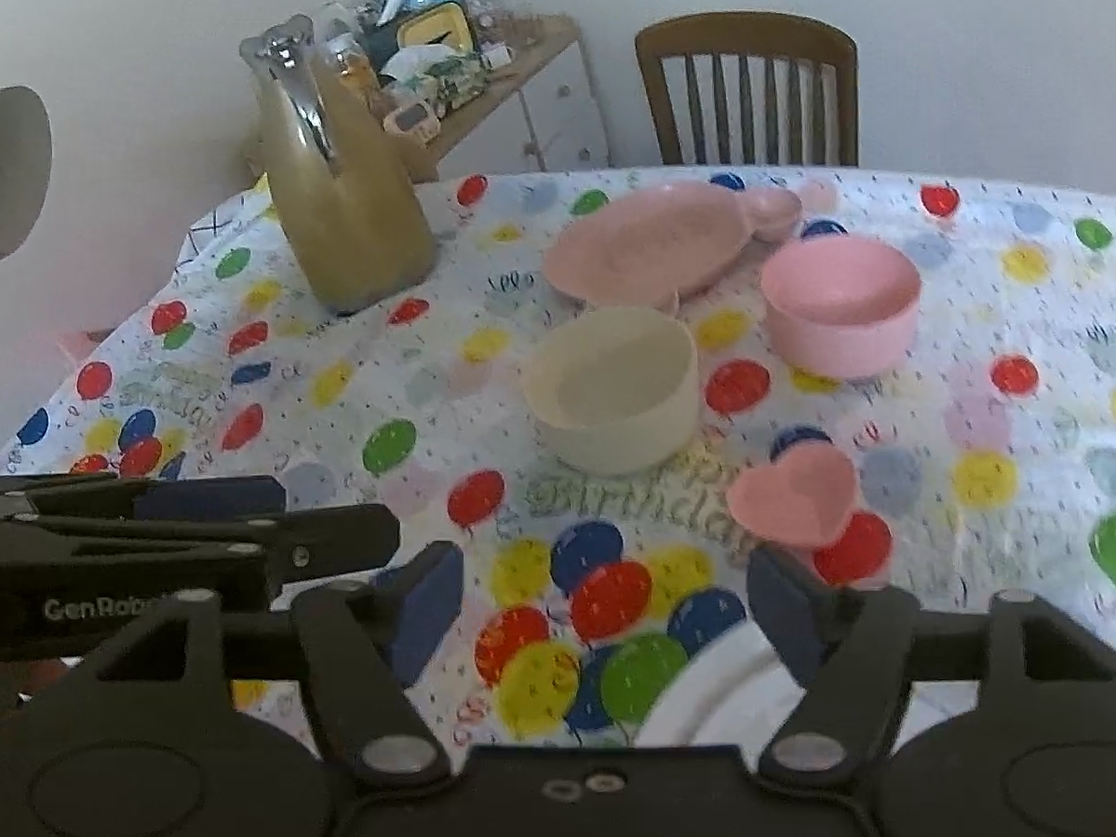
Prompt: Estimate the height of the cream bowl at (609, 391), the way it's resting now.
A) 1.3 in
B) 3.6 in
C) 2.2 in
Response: C) 2.2 in

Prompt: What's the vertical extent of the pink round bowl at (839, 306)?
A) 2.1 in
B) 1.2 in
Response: A) 2.1 in

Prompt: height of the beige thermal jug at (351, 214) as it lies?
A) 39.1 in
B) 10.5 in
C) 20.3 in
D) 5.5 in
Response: B) 10.5 in

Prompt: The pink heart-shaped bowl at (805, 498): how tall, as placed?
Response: 0.6 in

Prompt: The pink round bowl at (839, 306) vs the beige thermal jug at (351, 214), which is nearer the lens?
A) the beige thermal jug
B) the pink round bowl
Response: B) the pink round bowl

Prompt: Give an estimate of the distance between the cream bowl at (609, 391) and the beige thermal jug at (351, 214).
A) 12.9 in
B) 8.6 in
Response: A) 12.9 in

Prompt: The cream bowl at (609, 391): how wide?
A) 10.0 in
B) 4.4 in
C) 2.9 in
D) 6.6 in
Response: B) 4.4 in

